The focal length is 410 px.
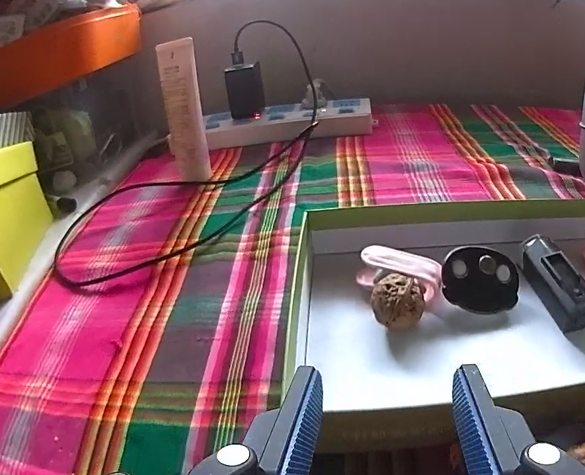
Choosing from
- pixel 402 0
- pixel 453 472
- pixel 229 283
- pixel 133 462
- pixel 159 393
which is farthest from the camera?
pixel 402 0

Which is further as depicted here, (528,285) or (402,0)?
(402,0)

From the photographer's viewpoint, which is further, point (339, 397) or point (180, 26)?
point (180, 26)

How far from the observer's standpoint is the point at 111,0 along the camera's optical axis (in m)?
0.425

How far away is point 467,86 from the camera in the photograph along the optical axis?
57.1cm

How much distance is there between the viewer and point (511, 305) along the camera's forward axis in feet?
0.651

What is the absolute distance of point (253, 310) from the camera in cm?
24.3

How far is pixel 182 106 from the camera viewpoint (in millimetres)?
374

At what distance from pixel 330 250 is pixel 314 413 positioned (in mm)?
174

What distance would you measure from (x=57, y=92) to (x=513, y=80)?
66.7 centimetres

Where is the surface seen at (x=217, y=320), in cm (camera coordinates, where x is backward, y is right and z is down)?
(-24.2, -4.7, 4.9)

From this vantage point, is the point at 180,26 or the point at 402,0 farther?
the point at 180,26

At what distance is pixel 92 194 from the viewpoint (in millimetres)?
455

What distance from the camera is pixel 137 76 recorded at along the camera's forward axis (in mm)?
594

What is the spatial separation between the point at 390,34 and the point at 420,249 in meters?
0.431

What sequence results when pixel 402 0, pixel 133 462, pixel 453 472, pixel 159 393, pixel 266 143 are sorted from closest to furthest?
1. pixel 453 472
2. pixel 133 462
3. pixel 159 393
4. pixel 266 143
5. pixel 402 0

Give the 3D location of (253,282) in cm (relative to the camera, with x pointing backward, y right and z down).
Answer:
(-26.8, -2.6, 2.9)

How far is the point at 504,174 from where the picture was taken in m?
0.334

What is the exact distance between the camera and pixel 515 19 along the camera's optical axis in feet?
1.661

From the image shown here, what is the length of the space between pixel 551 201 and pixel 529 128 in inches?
11.01

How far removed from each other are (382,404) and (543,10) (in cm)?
65.1

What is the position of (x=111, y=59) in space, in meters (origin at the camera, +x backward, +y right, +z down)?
(-0.466, -0.250, -0.233)
